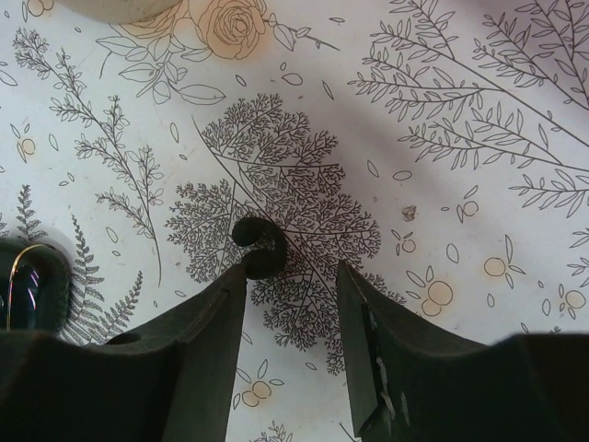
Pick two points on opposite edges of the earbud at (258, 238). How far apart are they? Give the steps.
True size: about 2.8 cm
Endpoints: (251, 218), (273, 276)
Size in pixels = sqrt((273 - 251)^2 + (276 - 218)^2) = 62 px
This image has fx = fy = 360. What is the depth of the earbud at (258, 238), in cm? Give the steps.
Depth = focal length * true size / size in pixels = 360 * 2.8 / 62 = 16.3 cm
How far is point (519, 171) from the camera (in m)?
0.140
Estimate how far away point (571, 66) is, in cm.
13.1
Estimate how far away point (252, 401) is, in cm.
17.7
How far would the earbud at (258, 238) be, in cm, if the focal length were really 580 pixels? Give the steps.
Depth = focal length * true size / size in pixels = 580 * 2.8 / 62 = 26.2 cm
